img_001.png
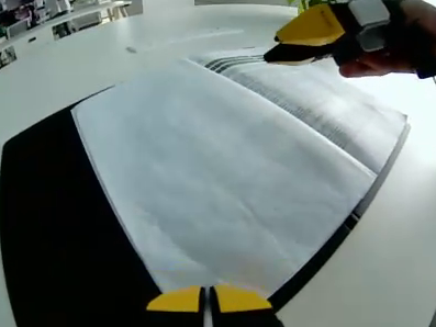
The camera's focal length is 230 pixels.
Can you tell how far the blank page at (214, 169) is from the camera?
0.177 m
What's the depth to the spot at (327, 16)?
0.124 m
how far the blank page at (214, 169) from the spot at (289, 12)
1.178 m
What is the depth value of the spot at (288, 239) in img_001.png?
0.137 m
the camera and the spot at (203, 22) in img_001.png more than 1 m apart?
Nope
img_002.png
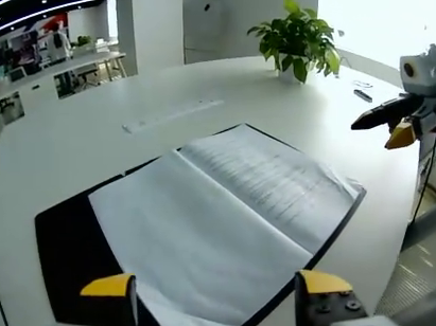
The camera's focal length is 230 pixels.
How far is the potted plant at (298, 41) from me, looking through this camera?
0.734 m
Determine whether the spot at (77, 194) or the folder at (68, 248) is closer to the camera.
The folder at (68, 248)
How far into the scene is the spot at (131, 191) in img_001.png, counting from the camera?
0.162 m
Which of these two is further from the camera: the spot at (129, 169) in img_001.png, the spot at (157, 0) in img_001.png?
The spot at (157, 0) in img_001.png
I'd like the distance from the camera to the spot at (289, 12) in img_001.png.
0.969 m
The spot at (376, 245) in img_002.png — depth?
0.244 m
